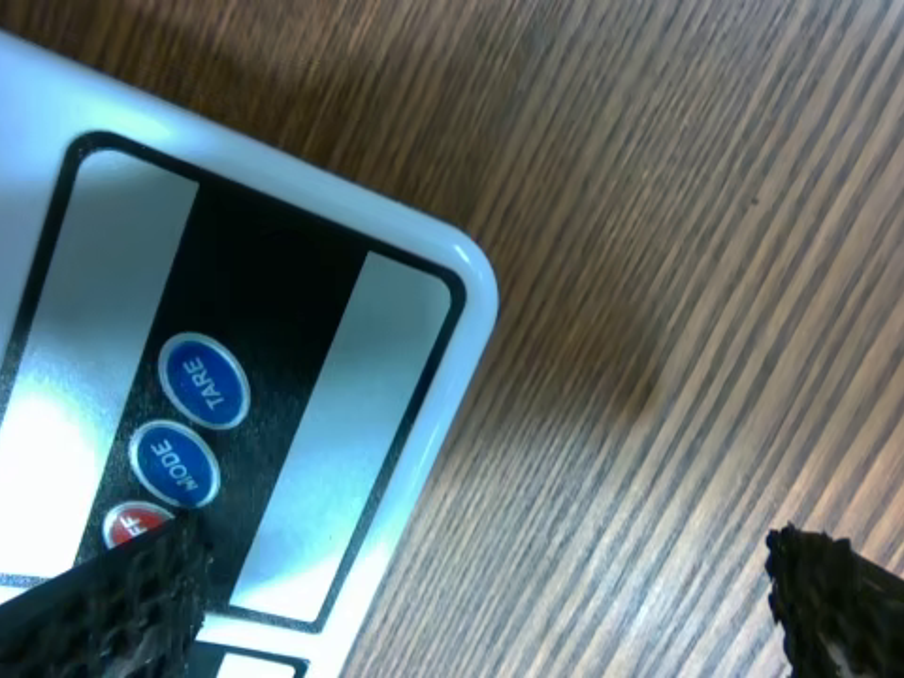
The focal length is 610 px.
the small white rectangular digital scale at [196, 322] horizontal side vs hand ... Left.
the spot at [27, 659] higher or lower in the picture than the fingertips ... Lower.
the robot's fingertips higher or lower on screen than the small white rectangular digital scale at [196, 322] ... Lower.
